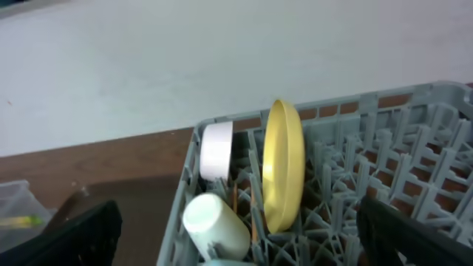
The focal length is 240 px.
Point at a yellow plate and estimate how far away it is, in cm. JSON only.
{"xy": [278, 151], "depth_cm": 39.1}
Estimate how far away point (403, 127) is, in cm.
43.2
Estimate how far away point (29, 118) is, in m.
0.69
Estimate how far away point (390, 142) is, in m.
0.44
